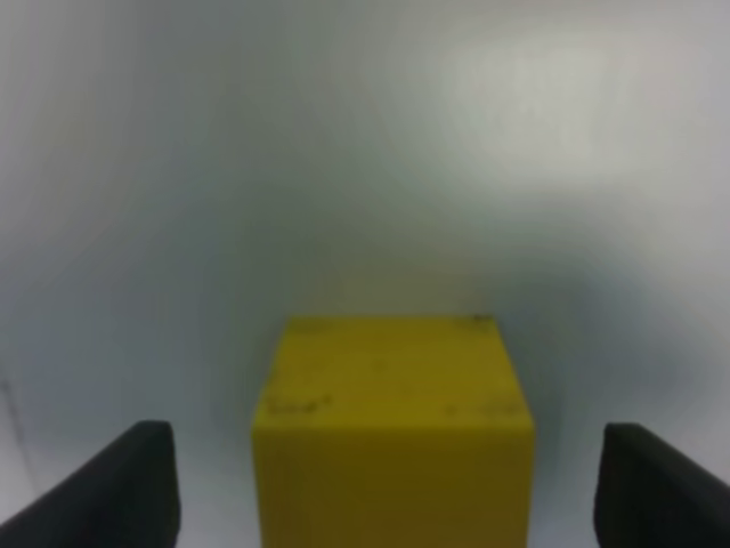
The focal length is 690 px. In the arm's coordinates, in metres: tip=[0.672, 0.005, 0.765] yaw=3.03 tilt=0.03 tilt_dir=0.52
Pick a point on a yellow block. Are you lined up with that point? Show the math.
Yellow block: at (394, 430)
Spot straight below the gripper: (390, 447)
Error right in the picture ≈ 0.000 m
Error up in the picture ≈ 0.015 m
Picture right, in the arm's axes = (cos(yaw), sin(yaw)) = (cos(3.03), sin(3.03)) = (-0.994, 0.111)
Picture up, in the arm's axes = (-sin(yaw), cos(yaw)) = (-0.111, -0.994)
Move = error right · picture right + error up · picture up = 0.000 · (-0.994, 0.111) + 0.015 · (-0.111, -0.994) = (-0.002, -0.015) m
Goal = tip + move = (0.672, 0.005) + (-0.002, -0.015) = (0.670, -0.010) m
Length of the move = √((-0.002)² + (-0.015)²) = 0.015 m
Lined up (within 0.02 m)? 0.015 < 0.02, so yes
